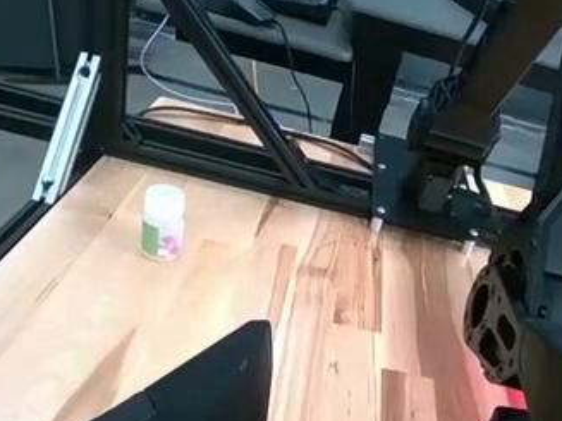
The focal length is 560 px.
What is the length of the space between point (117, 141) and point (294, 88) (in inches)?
17.38

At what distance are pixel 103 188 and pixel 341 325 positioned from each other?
277 millimetres

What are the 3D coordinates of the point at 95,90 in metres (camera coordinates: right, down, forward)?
(-0.179, -0.117, 0.581)

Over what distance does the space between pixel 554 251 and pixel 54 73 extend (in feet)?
8.82

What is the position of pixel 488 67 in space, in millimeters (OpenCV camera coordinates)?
(172, -117, 449)

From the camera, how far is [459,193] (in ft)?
2.12

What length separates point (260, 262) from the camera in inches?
20.54

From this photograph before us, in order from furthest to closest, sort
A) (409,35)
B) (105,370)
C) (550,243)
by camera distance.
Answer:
(409,35), (105,370), (550,243)

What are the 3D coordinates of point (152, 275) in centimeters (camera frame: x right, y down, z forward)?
(-10.6, 5.5, 48.1)

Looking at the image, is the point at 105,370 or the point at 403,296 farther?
the point at 403,296

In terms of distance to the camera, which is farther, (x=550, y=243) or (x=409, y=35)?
(x=409, y=35)

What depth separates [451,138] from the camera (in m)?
0.54

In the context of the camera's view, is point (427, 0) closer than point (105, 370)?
No

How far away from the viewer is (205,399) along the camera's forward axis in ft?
0.24

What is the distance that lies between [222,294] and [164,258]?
0.206ft

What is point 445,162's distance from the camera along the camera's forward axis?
0.58 m

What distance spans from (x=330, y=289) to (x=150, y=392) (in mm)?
436

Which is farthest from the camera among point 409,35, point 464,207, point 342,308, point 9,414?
point 409,35

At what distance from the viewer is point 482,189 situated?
62.5 centimetres

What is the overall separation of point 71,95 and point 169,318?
0.841 ft

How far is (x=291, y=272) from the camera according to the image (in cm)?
51.7

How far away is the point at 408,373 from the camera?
0.43 m

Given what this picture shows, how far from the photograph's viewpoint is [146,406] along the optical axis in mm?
71
